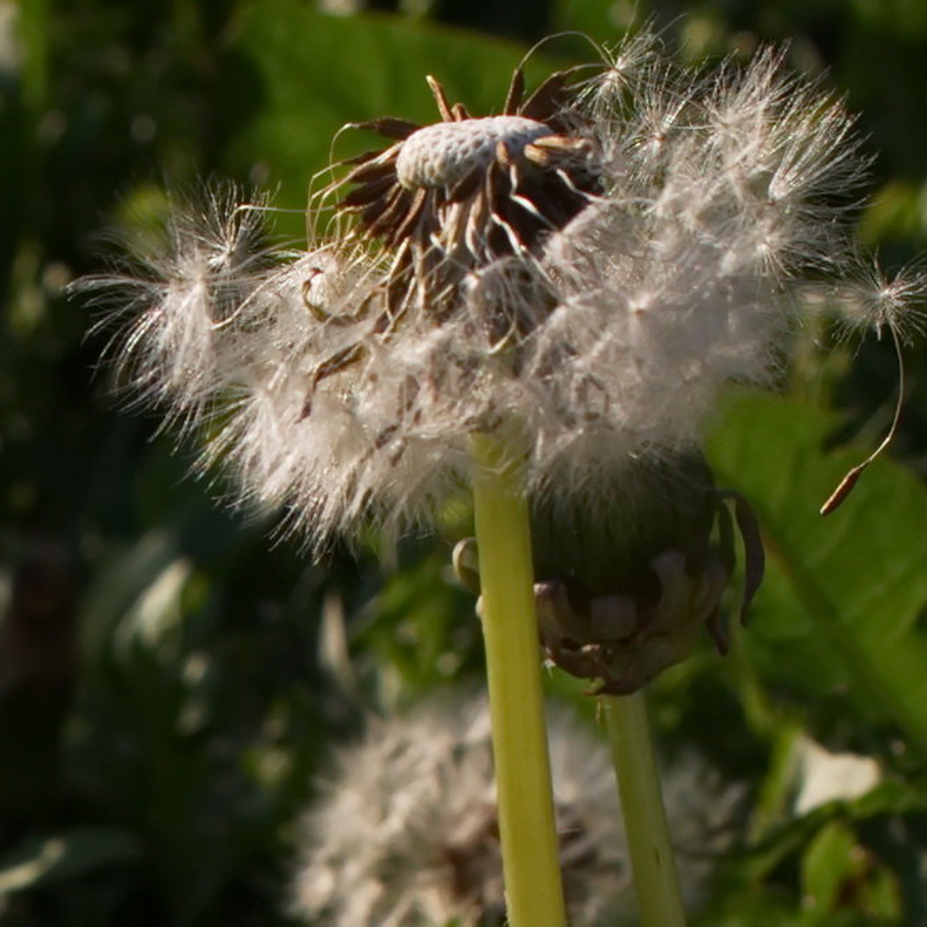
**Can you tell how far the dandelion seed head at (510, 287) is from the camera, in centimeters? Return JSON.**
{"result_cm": 15.6}

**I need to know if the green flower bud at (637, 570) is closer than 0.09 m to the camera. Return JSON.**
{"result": false}

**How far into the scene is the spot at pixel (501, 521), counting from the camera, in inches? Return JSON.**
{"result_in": 6.2}

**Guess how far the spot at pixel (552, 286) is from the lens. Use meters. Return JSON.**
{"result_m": 0.156}

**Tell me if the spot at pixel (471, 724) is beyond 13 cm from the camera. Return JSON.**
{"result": true}

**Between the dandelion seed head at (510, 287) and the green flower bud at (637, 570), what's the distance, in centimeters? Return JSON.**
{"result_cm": 1.8}

